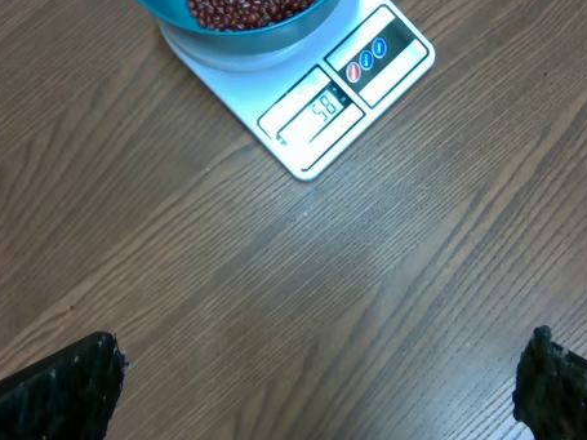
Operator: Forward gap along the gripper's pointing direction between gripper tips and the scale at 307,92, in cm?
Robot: About 26.5 centimetres.
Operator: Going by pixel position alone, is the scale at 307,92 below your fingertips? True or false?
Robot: False.
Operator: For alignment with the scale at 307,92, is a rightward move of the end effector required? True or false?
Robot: false
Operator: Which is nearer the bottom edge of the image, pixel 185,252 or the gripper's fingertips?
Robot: The gripper's fingertips.
